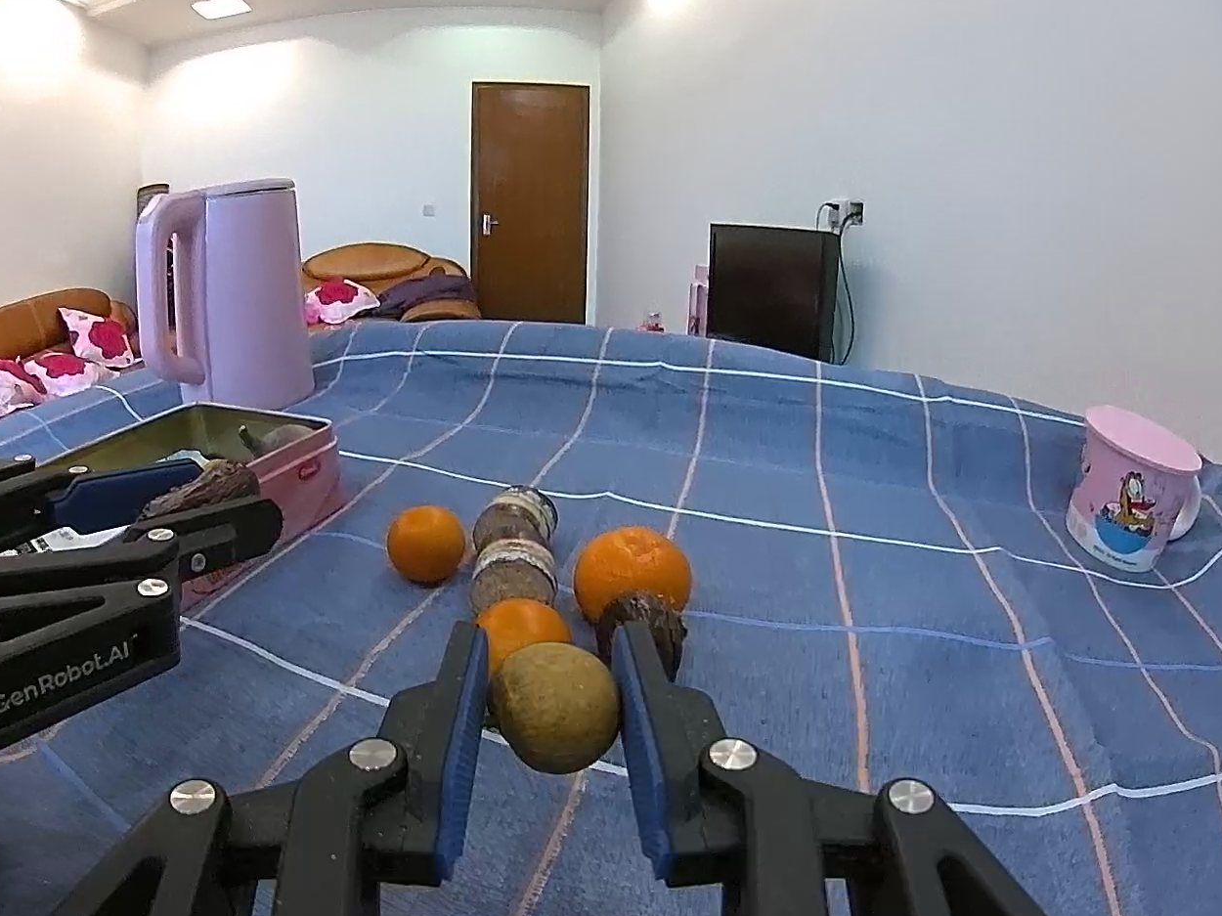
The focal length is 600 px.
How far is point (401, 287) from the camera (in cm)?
347.7
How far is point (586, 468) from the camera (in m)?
0.38
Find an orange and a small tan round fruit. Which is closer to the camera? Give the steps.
Orange: pixel (632, 558), depth ≈ 22.5 cm
Small tan round fruit: pixel (556, 699), depth ≈ 9.9 cm
Comparison: 9.9 < 22.5
Answer: small tan round fruit
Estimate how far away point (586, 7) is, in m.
3.48
